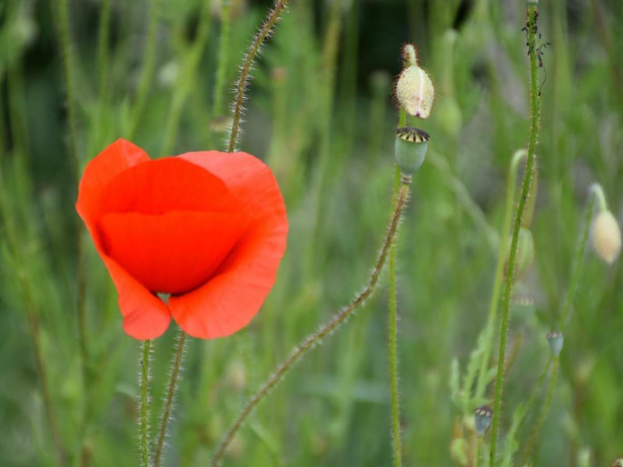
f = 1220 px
How wide is the red poppy flower from the gripper's point of view? (Unit: inches)
2.8

Between the red poppy flower located at (184, 236) and the hairy flower stem located at (315, 335), how far is it? (Unit: inches)
2.3

From the camera, how far is the red poppy flower? (Unit: inches)
15.0

